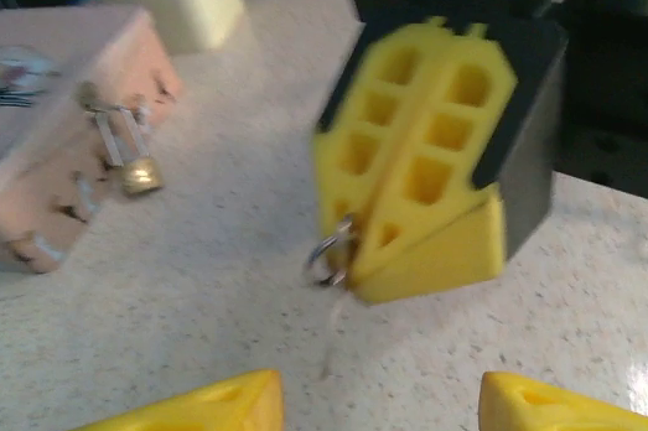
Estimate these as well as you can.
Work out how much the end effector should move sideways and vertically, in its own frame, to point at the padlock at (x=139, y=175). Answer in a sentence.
It's 19.5 cm to the left and 7.0 cm down in the gripper's frame.
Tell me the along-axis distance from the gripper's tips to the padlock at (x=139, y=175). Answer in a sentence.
The fingertips would come level with the padlock at (x=139, y=175) after a forward move of 29.1 cm.
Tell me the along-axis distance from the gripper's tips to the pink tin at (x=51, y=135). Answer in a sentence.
The fingertips would come level with the pink tin at (x=51, y=135) after a forward move of 26.3 cm.
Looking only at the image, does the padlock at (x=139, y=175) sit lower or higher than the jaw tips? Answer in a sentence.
In the image, the padlock at (x=139, y=175) appears higher than the jaw tips.
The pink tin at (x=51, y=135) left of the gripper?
yes
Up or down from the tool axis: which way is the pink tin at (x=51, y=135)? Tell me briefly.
The gripper should go down.
